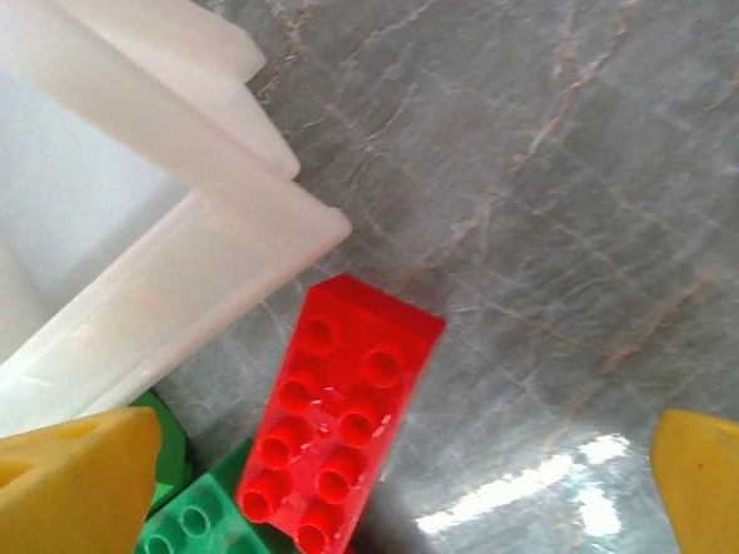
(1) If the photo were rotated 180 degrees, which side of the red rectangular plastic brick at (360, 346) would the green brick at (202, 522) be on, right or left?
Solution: right
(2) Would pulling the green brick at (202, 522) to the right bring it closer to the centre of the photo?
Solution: yes
